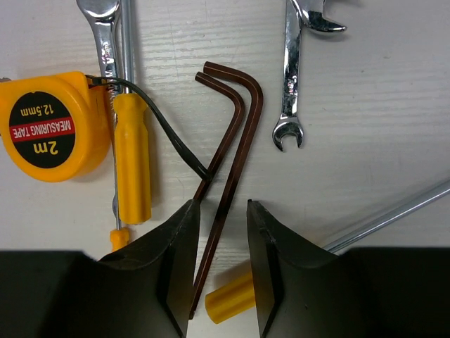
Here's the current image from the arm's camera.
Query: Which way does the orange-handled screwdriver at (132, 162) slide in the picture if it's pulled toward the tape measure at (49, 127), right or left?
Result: Left
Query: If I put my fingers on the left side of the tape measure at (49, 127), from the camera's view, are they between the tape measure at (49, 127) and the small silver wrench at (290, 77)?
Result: No
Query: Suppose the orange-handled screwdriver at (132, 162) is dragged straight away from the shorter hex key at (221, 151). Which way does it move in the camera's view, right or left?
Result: Left
